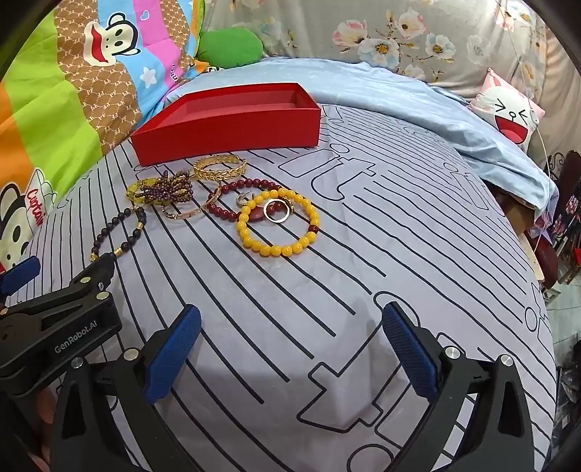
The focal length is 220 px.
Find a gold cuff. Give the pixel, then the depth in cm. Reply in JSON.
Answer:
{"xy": [219, 165], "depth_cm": 23.4}

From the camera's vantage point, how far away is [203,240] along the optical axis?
0.164 metres

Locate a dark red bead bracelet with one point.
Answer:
[221,210]

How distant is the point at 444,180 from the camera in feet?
0.756

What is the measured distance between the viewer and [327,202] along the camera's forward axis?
0.633ft

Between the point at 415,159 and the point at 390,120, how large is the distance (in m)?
0.184

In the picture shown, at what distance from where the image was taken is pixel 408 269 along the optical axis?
5.80 inches

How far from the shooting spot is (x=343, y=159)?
0.807 feet

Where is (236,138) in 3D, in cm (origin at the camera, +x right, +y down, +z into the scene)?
(-6.4, -12.5, 23.8)

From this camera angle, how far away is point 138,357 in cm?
6.1

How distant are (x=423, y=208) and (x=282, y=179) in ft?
0.468

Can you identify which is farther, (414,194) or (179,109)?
(179,109)

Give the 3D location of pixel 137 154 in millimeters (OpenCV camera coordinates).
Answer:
(-201, -118, 227)

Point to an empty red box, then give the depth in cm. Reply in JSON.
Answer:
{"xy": [232, 125], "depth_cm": 22.4}

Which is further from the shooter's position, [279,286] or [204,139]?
[204,139]

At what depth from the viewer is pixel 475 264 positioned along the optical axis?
148 millimetres

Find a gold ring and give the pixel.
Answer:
[275,212]

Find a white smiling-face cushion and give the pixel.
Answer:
(508, 112)

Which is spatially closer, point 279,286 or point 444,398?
point 444,398

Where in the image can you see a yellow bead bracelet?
(254, 242)

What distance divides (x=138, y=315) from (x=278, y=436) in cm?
11.4

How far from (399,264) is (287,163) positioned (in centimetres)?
15.5

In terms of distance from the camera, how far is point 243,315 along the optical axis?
12.7 cm
